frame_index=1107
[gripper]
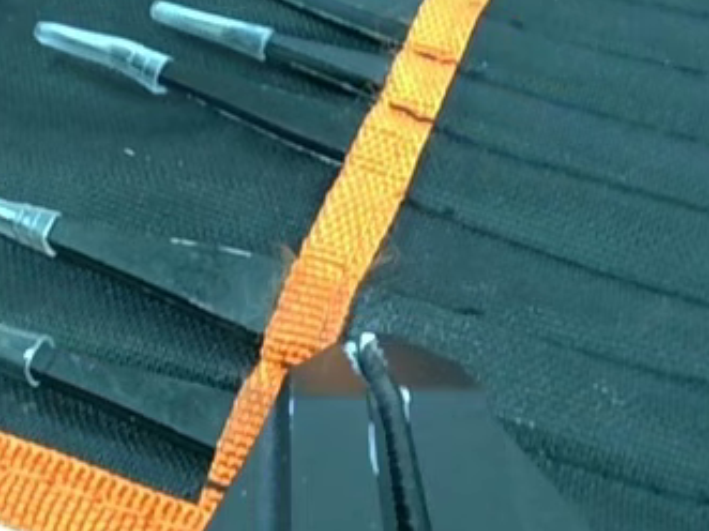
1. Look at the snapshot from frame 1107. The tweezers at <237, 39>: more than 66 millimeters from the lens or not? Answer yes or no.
Yes
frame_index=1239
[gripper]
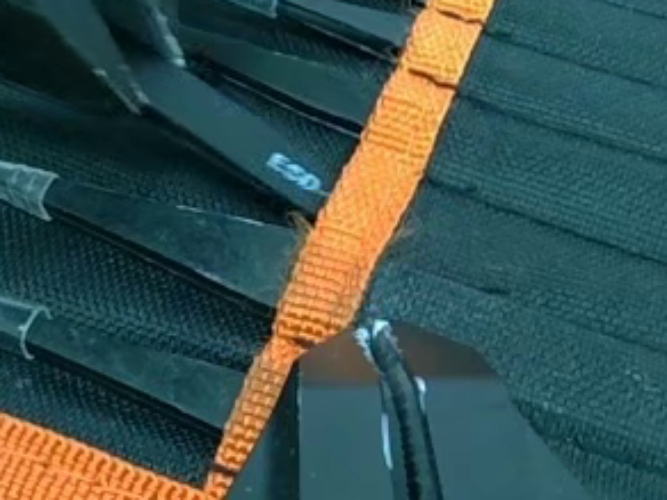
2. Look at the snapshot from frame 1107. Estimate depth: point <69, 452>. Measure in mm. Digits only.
100
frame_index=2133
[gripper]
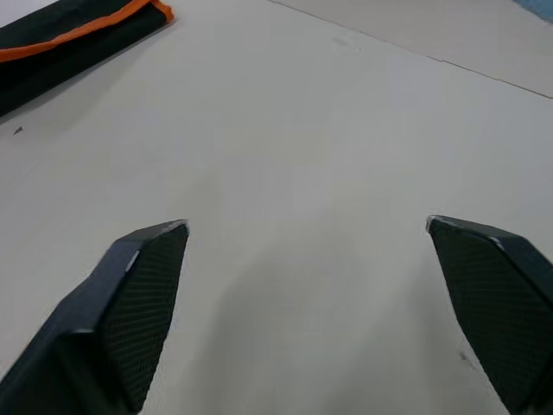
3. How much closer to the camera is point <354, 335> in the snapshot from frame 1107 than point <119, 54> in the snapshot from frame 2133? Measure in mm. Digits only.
126
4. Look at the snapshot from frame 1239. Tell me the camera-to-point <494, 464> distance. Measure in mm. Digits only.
69
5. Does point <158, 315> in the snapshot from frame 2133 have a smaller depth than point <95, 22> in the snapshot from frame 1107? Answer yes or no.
Yes
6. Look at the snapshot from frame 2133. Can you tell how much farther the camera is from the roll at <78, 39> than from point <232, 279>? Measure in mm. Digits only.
100
